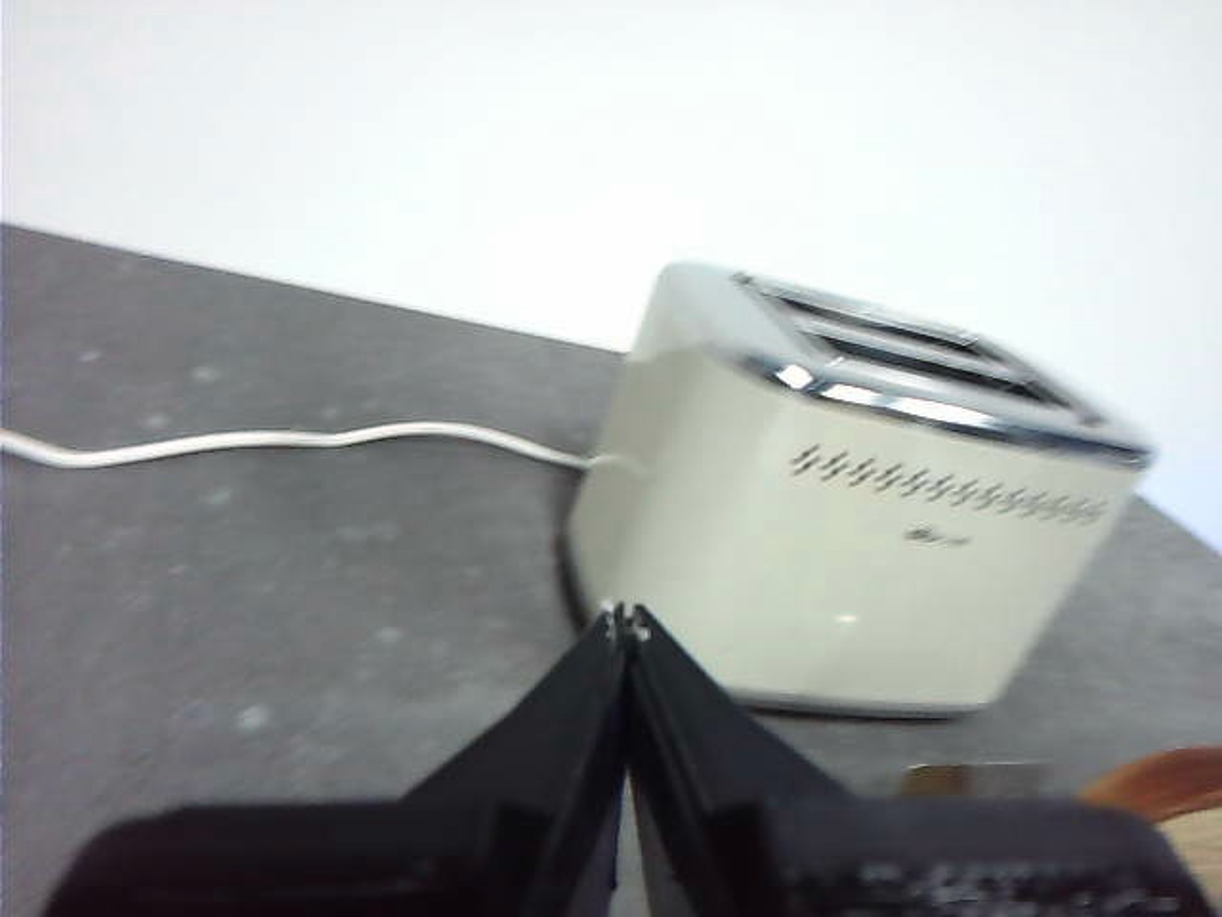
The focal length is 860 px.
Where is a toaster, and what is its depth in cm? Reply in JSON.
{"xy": [854, 501], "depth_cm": 36.8}
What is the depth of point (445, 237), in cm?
74.7
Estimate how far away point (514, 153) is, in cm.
72.8
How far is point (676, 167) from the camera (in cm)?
77.8
